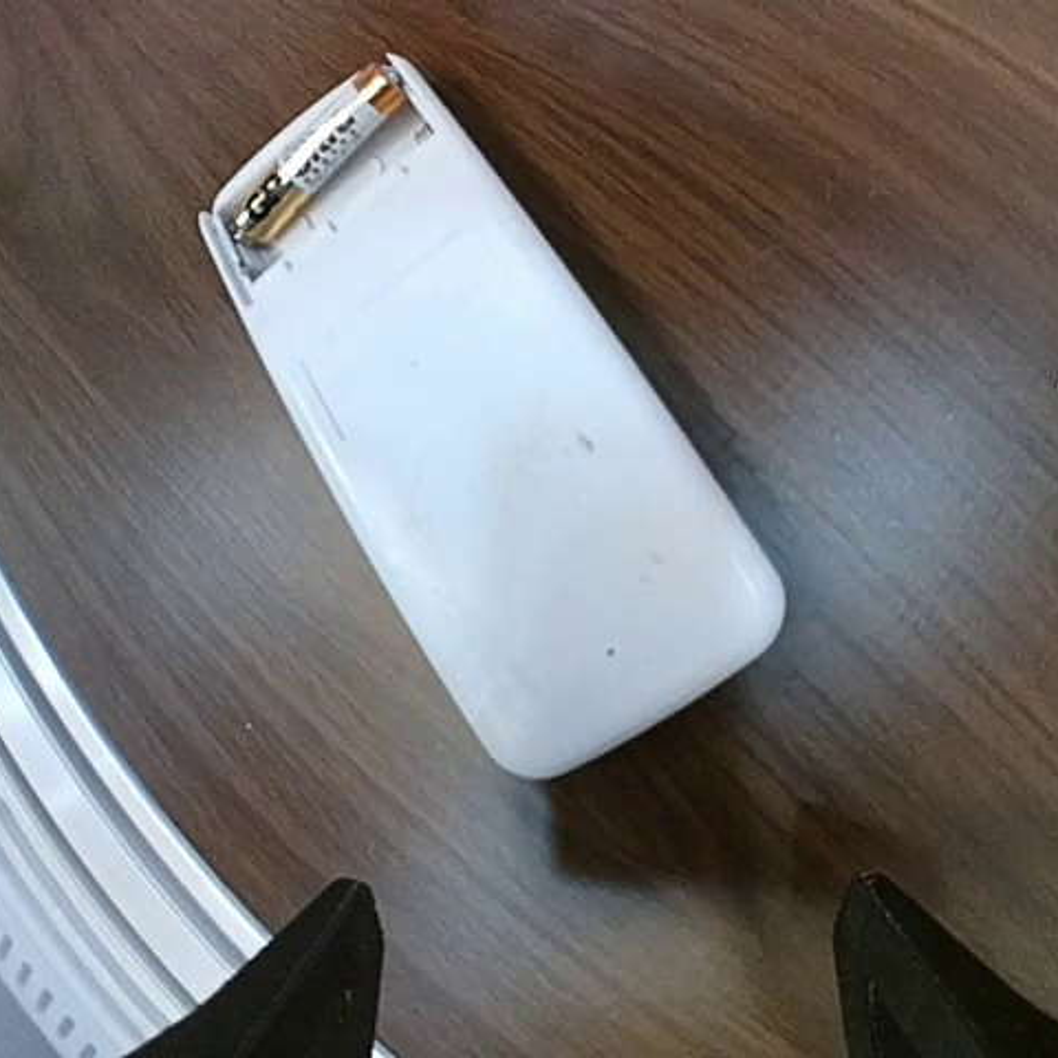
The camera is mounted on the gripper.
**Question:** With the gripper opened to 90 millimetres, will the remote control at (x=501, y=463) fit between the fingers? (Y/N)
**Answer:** Y

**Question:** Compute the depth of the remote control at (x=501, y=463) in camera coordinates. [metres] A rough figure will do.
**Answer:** 0.11 metres

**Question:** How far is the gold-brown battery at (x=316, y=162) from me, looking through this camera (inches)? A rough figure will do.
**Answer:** 5 inches

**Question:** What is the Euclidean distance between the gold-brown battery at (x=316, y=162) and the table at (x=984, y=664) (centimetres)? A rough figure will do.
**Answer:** 15 centimetres

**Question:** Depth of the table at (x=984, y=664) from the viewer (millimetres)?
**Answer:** 116 millimetres

